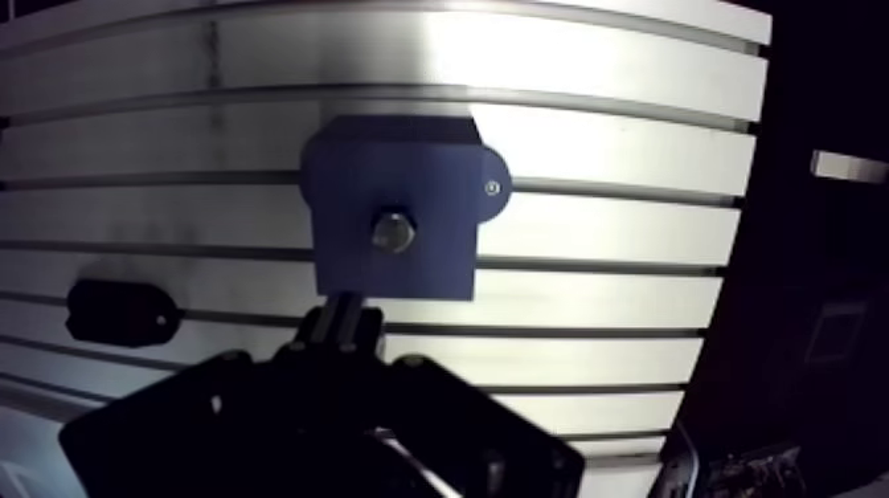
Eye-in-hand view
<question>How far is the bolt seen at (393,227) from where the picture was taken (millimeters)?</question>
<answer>Roughly 211 mm</answer>
